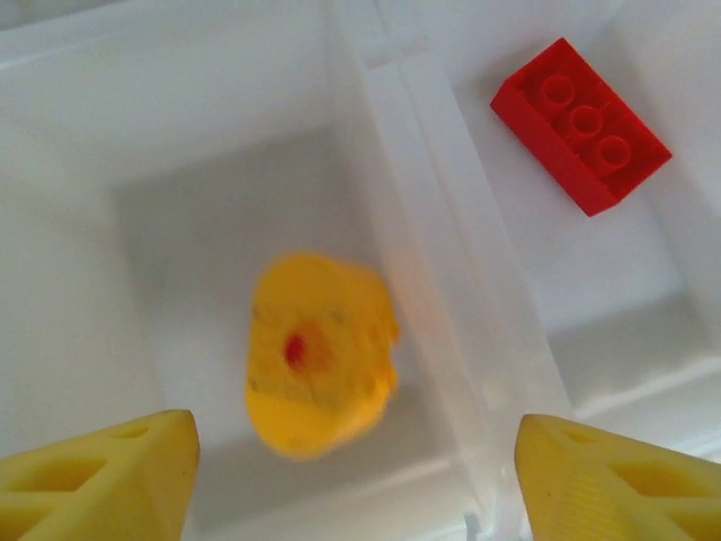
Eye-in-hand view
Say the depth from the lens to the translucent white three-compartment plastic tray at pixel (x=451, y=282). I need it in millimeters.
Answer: 104 mm.
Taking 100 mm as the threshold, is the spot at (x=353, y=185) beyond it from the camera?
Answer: Yes.
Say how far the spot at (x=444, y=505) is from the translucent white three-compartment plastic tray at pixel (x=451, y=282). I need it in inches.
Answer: 2.9 in.
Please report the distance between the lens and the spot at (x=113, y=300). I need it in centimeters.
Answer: 16.1 cm.
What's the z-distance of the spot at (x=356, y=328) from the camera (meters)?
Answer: 0.142 m.
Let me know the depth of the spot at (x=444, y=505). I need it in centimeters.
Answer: 13.1 cm.
